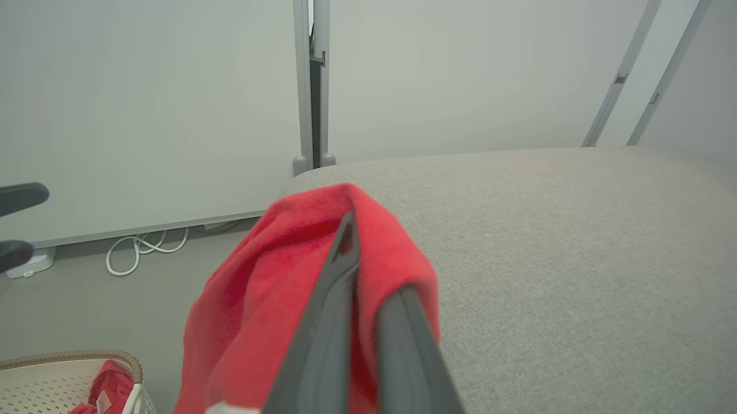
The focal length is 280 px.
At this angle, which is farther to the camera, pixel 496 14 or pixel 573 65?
pixel 573 65

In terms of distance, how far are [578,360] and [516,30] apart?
0.852 meters

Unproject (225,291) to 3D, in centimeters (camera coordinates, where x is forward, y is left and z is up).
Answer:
(10.9, 5.5, -3.4)

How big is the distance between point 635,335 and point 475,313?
0.446ft

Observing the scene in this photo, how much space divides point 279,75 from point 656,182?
2.538 ft

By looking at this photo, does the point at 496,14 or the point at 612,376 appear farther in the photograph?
the point at 496,14

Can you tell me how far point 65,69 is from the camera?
505mm

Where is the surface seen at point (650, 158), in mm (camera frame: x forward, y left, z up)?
(575, -609, 98)

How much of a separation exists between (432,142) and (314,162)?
37.0 cm

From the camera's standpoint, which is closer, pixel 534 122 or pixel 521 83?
pixel 521 83

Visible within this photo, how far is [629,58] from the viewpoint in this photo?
36.83 inches

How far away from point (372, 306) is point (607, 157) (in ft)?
2.312

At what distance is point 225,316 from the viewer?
0.111 m

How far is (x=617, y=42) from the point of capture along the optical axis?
88.5cm

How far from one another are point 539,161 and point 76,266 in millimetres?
1110

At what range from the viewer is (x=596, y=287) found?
0.865 ft

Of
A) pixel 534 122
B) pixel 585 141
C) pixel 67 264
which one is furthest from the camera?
pixel 585 141

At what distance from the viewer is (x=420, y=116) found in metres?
0.817

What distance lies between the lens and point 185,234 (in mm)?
813

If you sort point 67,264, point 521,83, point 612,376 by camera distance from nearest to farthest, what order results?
point 612,376 < point 67,264 < point 521,83

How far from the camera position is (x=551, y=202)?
1.266ft

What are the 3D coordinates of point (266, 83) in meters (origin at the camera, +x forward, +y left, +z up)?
(0.640, 0.229, 0.278)

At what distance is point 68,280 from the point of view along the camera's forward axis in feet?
2.147
